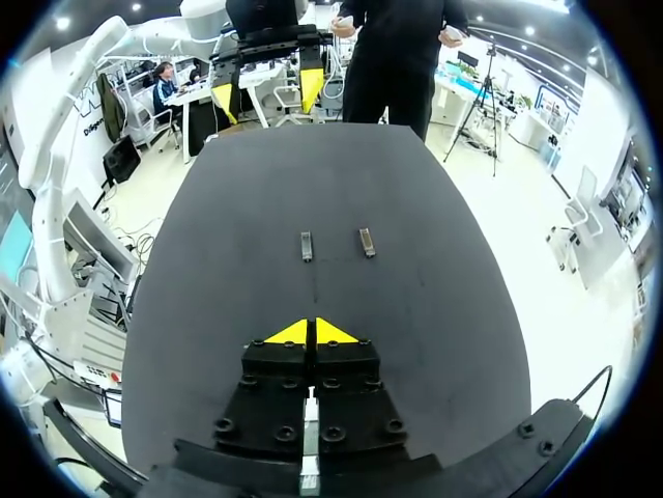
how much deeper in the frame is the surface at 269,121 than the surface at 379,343 1.862 m
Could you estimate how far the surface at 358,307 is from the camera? 0.287 m
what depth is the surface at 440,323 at 0.262 m
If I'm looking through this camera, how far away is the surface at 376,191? 0.422 m
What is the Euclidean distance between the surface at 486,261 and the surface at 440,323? 0.161 m
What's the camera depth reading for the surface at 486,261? 0.312 m
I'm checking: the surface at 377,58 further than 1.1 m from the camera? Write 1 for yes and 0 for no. 0
